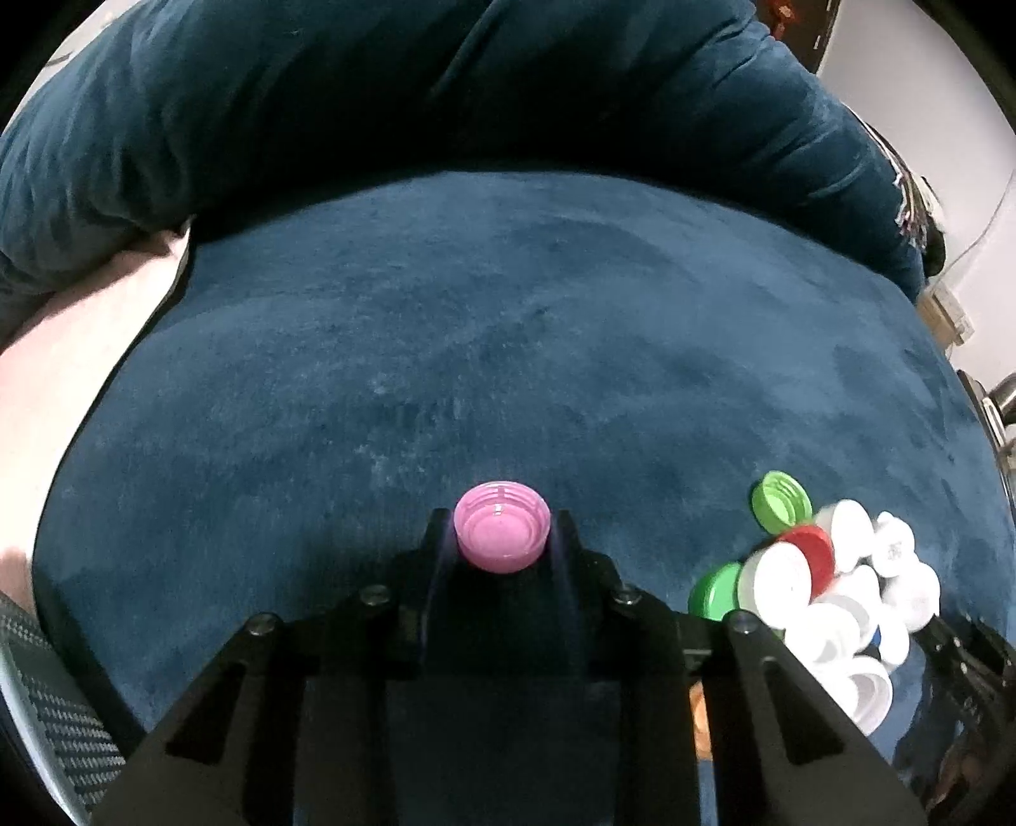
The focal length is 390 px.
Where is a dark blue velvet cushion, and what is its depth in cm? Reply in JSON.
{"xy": [508, 331], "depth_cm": 19.2}
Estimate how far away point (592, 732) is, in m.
0.092
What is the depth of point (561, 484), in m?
0.144
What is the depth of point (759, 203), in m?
0.347
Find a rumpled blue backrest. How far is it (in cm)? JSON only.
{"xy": [381, 108], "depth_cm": 20.7}
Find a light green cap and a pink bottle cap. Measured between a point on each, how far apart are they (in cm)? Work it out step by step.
Light green cap: pixel (782, 501), depth ≈ 13.5 cm
Pink bottle cap: pixel (502, 535), depth ≈ 11.8 cm
Gap across the image ≈ 11.9 cm
Depth gap = 13.5 - 11.8 = 1.7 cm
Distance = √(gap across the image² + depth gap²) = √(11.9² + 1.7²) = 12.0 cm
